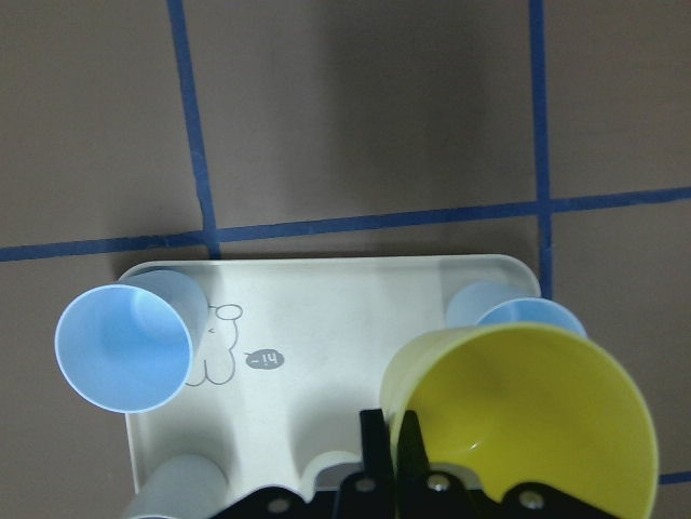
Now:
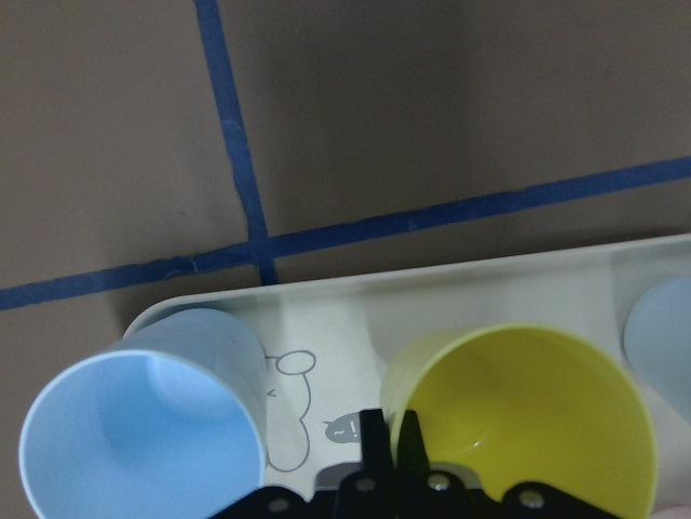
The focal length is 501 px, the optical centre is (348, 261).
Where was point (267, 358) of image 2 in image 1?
[209, 307]
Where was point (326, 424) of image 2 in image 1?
[246, 355]
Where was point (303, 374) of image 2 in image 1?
[233, 320]
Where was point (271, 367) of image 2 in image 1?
[212, 313]
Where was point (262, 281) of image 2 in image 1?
[210, 257]
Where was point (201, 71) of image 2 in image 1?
[181, 119]
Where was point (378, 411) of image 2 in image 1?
on the gripper
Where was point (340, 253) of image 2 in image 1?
[263, 243]
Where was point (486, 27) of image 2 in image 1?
[367, 108]
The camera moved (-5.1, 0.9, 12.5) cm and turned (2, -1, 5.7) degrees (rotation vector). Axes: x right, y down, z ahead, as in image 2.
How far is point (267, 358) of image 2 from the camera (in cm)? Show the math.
Same point in image 1: (209, 307)
Lens distortion: small
Without the rotation = (209, 307) rotated by (-2, 1, -5.7) degrees = (224, 338)
Disparity in x = 224 - 267 = -43 px
Pixels from centre = 224 - 348 = -124 px
Depth = (focal length · move right - pixels from centre · move ahead) / disparity = (501 · (-5.1) - (-124) · 12.5) / (-43) = (-2555.1 - (-1550)) / (-43) = -1005.1 / (-43) = 23.4 cm
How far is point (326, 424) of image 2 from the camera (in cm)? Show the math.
Same point in image 1: (246, 355)
Lens distortion: small
Without the rotation = (246, 355) rotated by (-2, 1, -5.7) degrees = (265, 382)
Disparity in x = 265 - 326 = -61 px
Pixels from centre = 265 - 348 = -83 px
Depth = (focal length · move right - pixels from centre · move ahead) / disparity = (501 · (-5.1) - (-83) · 12.5) / (-61) = (-2555.1 - (-1037.5)) / (-61) = -1517.6 / (-61) = 24.9 cm
